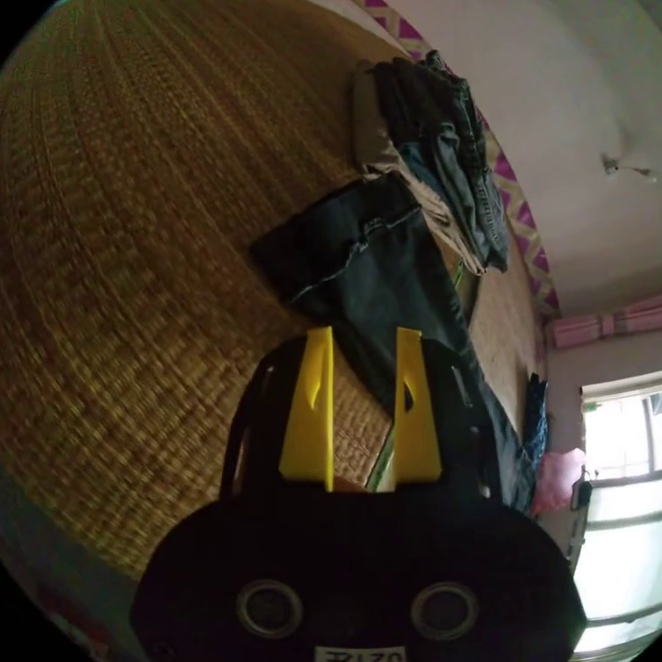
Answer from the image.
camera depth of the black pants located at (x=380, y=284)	26.6 cm.
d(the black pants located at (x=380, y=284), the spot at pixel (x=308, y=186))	13.4 cm.
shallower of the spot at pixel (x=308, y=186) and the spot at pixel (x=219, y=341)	The spot at pixel (x=219, y=341).
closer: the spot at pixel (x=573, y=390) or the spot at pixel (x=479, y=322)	The spot at pixel (x=479, y=322).
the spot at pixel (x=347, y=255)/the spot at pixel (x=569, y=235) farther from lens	The spot at pixel (x=569, y=235).
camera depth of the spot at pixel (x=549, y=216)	141.1 cm.
